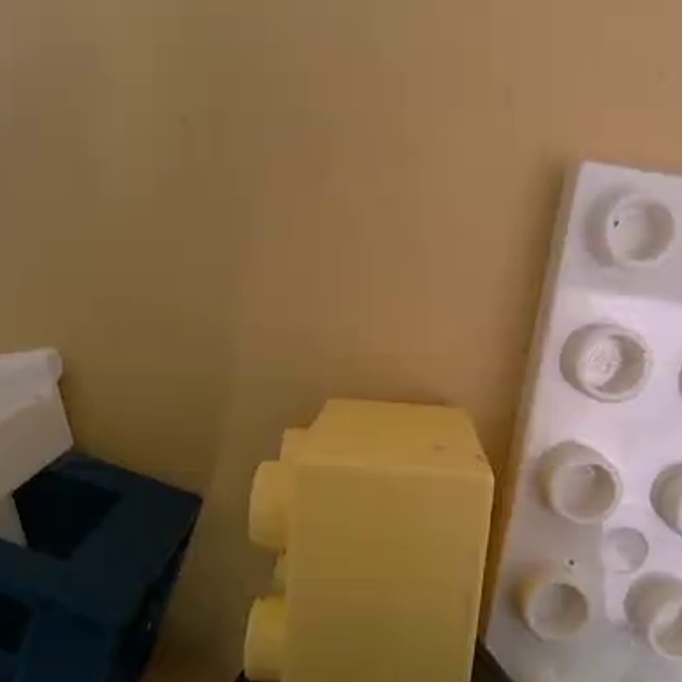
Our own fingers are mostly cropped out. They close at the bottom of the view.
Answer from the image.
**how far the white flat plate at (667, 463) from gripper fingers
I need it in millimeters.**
49

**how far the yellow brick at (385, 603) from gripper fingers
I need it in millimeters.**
27

